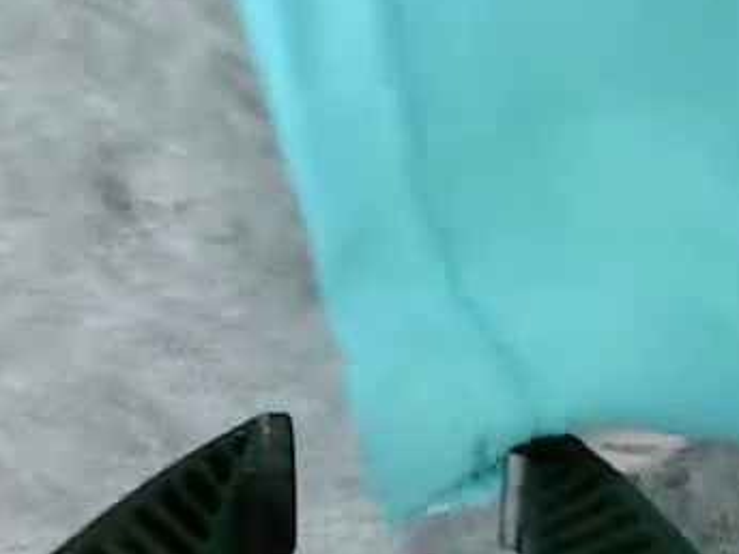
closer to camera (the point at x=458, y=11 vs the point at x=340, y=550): the point at x=458, y=11
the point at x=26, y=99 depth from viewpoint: 15.4 cm
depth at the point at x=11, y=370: 16.1 cm
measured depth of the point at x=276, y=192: 15.7 cm
